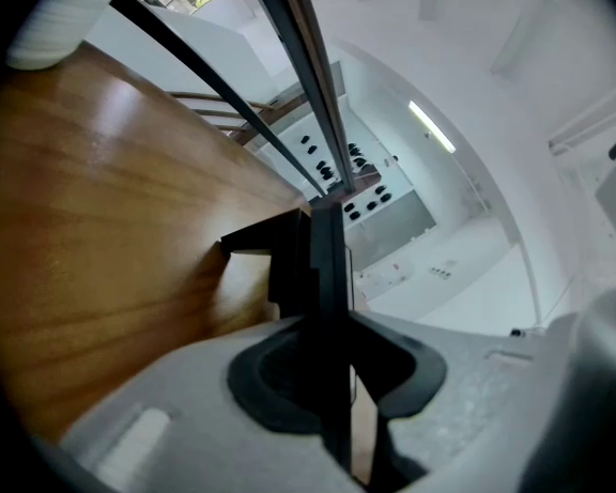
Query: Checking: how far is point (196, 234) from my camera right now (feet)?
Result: 0.5
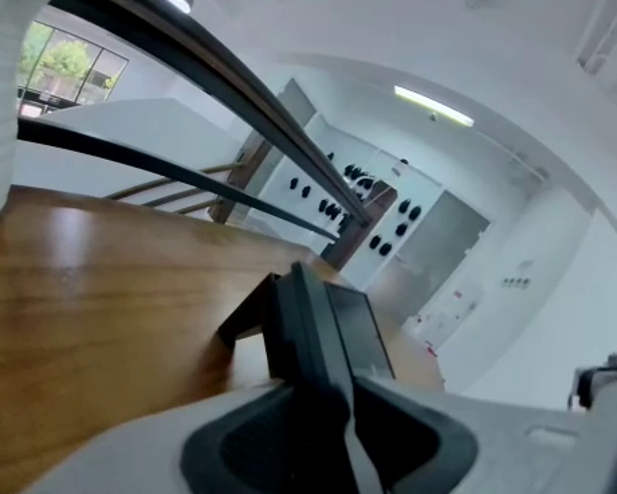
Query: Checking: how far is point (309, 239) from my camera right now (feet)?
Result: 13.3
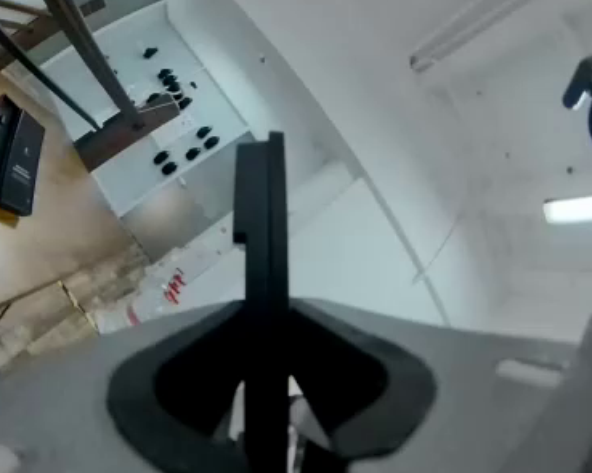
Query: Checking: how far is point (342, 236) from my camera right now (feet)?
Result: 7.0
